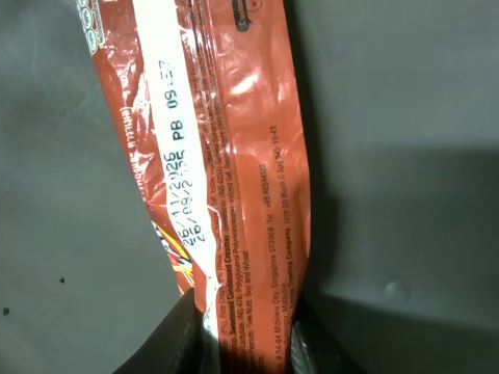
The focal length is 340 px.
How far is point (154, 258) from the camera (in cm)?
9.6
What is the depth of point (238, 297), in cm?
7.1
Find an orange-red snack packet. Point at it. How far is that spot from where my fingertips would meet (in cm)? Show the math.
Where the fingertips would meet: at (232, 307), depth: about 9.5 cm
Orange-red snack packet: at (193, 55), depth: about 7.5 cm
Forward = object depth - fingertip depth = 7.5 - 9.5 = -2.0 cm
Right of the fingertips: about -0.9 cm
Down from the fingertips: about -6.3 cm
Straight-line distance = sqrt(forward^2 + right^2 + down^2) = sqrt((-2.0)^2 + (-0.9)^2 + (-6.3)^2) = 6.7 cm
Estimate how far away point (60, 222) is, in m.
0.099
